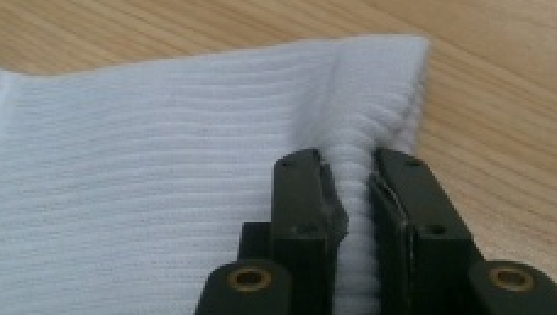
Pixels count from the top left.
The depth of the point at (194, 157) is 10.4 cm.
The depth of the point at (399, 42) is 11.4 cm.
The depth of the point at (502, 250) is 10.9 cm.
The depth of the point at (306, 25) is 13.9 cm.
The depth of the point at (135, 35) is 14.4 cm.
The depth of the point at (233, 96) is 11.4 cm.
